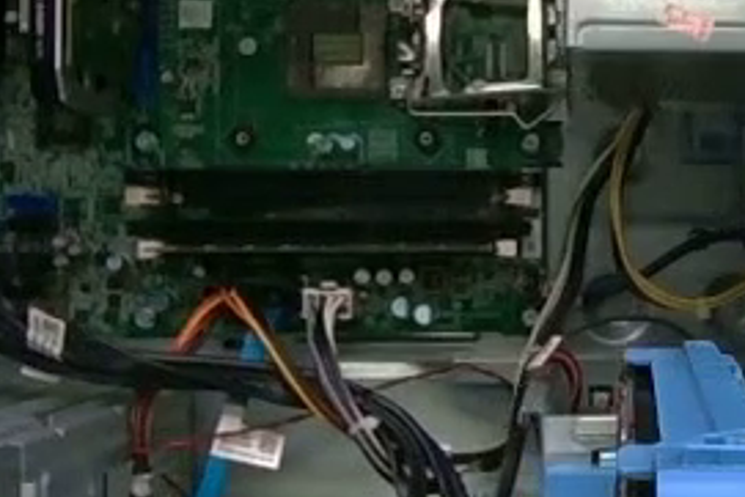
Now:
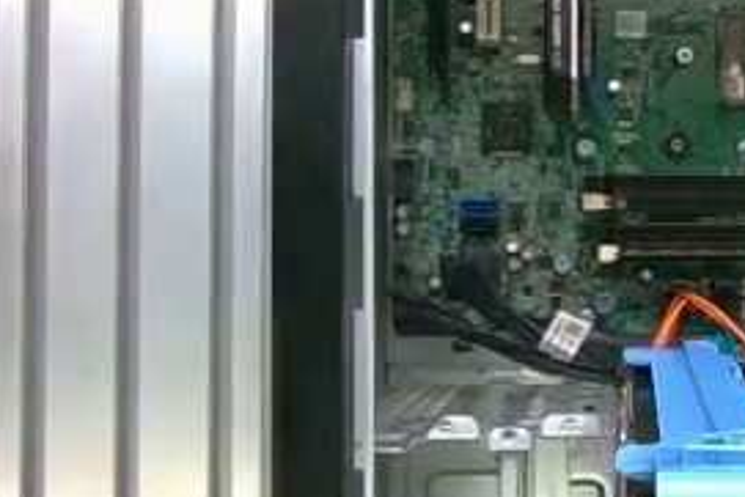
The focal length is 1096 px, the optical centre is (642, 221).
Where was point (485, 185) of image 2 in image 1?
[41, 179]
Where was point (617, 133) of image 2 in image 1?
[179, 126]
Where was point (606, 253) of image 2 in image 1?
[144, 249]
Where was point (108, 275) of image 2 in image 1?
out of view
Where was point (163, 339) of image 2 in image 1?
out of view
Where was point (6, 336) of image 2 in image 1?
out of view
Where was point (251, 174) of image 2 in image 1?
out of view
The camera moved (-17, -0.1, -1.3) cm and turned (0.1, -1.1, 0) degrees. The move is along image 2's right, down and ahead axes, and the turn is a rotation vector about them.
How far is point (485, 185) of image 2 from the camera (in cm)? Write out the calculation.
In image 1: (41, 179)
Lens distortion: small
Corrected for the turn = (41, 179) rotated by (-0.1, 1.1, 0) degrees = (68, 181)
Shift in x = 68 - 485 = -417 px
Pixels from centre = 68 - 642 = -574 px
Depth = (focal length * move right - pixels from centre * move ahead) / shift = (1096 * (-17) - (-574) * (-1.3)) / (-417) = (-18632 - 746.2) / (-417) = -19378.2 / (-417) = 46.5 cm
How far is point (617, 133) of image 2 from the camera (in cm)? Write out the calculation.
In image 1: (179, 126)
Lens distortion: small
Corrected for the turn = (179, 126) rotated by (-0.1, 1.1, 0) degrees = (204, 129)
Shift in x = 204 - 617 = -413 px
Pixels from centre = 204 - 642 = -438 px
Depth = (focal length * move right - pixels from centre * move ahead) / shift = (1096 * (-17) - (-438) * (-1.3)) / (-413) = (-18632 - 569.4) / (-413) = -19201.4 / (-413) = 46.5 cm
